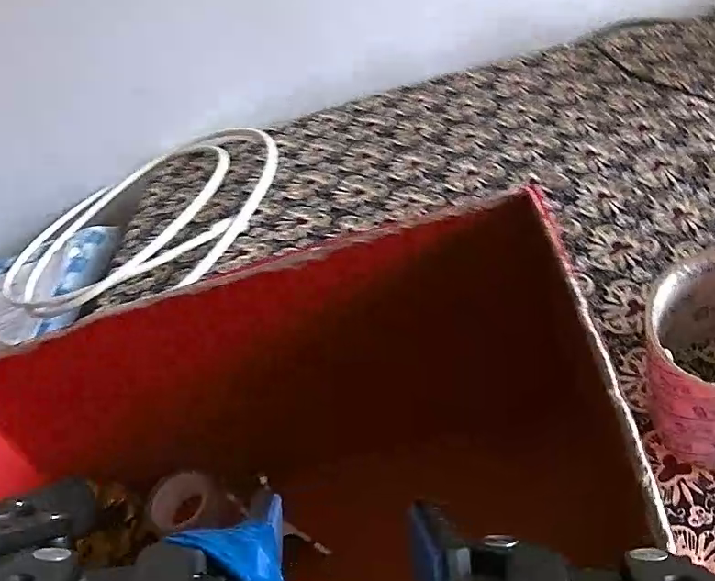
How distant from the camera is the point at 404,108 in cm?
59.2

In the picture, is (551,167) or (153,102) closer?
(551,167)

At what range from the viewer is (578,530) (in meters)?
0.267

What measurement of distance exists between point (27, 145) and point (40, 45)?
120 millimetres

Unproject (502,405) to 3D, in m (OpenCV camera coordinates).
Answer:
(0.068, 0.053, 0.313)

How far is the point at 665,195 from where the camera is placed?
0.401 metres

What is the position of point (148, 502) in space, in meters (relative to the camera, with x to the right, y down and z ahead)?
(-0.111, 0.111, 0.338)

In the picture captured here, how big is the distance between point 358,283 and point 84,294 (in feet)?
1.045

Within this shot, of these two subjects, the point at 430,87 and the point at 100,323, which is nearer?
the point at 100,323

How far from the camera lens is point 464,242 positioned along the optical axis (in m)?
0.257

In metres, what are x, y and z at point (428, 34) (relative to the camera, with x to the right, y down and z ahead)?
(0.065, -0.237, 0.601)

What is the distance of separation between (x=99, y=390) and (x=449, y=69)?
1.497 feet

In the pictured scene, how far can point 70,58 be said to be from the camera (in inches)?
24.18

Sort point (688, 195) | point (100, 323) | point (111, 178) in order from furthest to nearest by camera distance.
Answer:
1. point (111, 178)
2. point (688, 195)
3. point (100, 323)

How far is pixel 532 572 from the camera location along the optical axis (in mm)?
81

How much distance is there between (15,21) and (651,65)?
0.592 metres

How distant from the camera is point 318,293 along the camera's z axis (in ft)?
0.891

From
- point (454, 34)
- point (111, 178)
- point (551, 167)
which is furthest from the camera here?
point (111, 178)

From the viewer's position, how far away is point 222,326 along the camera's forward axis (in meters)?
0.280

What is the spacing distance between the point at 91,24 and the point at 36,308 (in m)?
0.281

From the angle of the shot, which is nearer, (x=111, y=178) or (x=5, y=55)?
(x=5, y=55)

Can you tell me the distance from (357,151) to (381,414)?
11.78 inches

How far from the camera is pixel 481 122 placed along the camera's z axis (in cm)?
53.3
